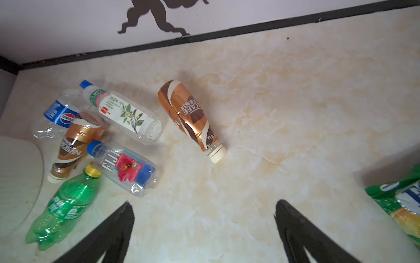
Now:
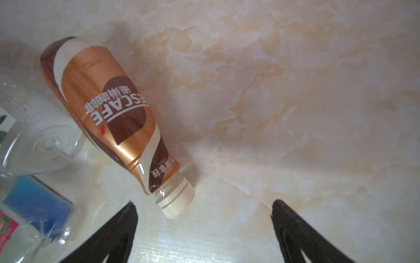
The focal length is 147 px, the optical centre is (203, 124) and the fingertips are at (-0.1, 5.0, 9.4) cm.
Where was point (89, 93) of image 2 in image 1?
[180, 103]
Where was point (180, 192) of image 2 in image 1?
[219, 149]
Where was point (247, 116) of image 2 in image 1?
[252, 114]
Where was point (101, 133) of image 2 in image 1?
[186, 118]
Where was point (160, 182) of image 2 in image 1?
[211, 142]
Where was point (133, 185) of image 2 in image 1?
[191, 153]
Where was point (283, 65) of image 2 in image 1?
[269, 88]
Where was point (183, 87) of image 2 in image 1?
[217, 101]
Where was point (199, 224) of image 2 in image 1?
[229, 171]
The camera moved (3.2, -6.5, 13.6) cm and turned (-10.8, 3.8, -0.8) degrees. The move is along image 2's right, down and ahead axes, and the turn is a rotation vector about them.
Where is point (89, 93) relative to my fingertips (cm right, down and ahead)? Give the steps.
Same point in image 1: (180, 103)
Lens distortion: small
With the camera's turn undone = (180, 103) rotated by (10.8, -3.8, 0.8) degrees = (169, 73)
Disparity in x = 169 - 89 = 80 px
Pixels from centre = 169 - 203 = -34 px
Depth = (focal length * move right - pixels from centre * move ahead) / disparity = (147 * 3.2 - (-34) * 13.6) / 80 = (470.4 - (-462.4)) / 80 = 932.8 / 80 = 11.7 cm
Right of the camera: about -9.1 cm
Down from the camera: about -2.3 cm
From the fingertips = (right, down, depth) - fingertips = (-9.1, -2.3, 11.7) - (-0.1, 5.0, 9.4) = (-9.0, -7.3, 2.3) cm
If I closed now, would that point be between the fingertips? no
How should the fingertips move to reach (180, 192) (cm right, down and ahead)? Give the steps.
Same point in image 1: (219, 149)
Lens distortion: small
With the camera's turn undone = (219, 149) rotated by (10.8, -3.8, 0.8) degrees = (209, 121)
Disparity in y = 121 - 192 = -71 px
Pixels from centre = 121 - 124 = -3 px
Depth = (focal length * move down - pixels from centre * move ahead) / disparity = (147 * (-6.5) - (-3) * 13.6) / (-71) = (-955.5 - (-40.8)) / (-71) = -914.7 / (-71) = 12.9 cm
Right of the camera: about -2.0 cm
Down from the camera: about 5.5 cm
From the fingertips = (right, down, depth) - fingertips = (-2.0, 5.5, 12.9) - (-0.1, 5.0, 9.4) = (-1.9, 0.5, 3.5) cm
If I closed now, would that point be between the fingertips? no
